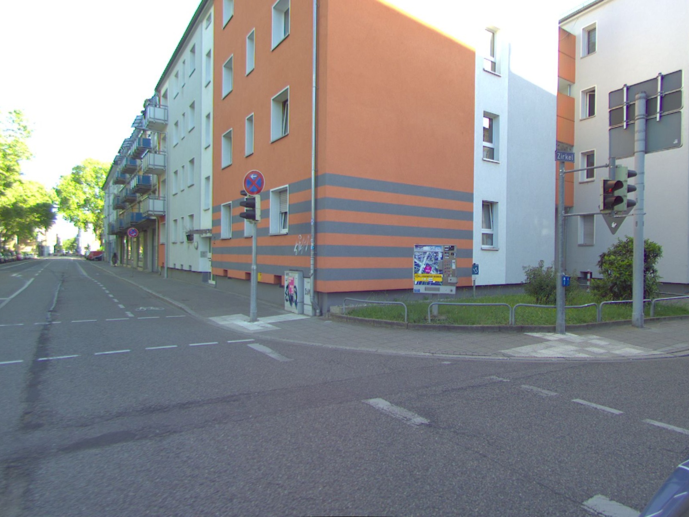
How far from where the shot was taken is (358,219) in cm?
1098

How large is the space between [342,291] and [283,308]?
2059 millimetres

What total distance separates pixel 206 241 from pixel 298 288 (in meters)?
10.8

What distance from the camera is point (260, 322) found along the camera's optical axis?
985 cm

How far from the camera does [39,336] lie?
783cm

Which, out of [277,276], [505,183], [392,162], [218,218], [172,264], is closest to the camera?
[392,162]

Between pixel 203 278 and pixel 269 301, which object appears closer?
pixel 269 301

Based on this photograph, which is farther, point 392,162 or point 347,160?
point 392,162

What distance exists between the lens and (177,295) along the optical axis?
1508 cm

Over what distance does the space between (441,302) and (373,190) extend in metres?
3.28

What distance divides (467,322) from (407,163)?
4838 mm

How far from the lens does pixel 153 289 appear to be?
59.4 feet

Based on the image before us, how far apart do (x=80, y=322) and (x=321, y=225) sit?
5838 mm

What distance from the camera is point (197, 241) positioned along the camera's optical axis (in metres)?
20.4

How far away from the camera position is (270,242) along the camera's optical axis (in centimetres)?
1328

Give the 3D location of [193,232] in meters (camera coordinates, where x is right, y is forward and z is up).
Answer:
(-7.46, 21.24, 1.22)

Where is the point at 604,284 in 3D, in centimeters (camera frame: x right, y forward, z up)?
(731, 1192, -69)

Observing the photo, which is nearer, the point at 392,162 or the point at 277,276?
the point at 392,162

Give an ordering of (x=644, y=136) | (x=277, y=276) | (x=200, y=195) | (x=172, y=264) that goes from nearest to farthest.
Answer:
(x=644, y=136), (x=277, y=276), (x=200, y=195), (x=172, y=264)

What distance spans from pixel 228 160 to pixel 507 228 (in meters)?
11.1

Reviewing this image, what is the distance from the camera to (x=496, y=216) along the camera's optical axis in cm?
1418

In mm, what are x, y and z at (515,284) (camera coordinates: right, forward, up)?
(5933, 14795, -873)

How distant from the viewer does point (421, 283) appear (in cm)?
919
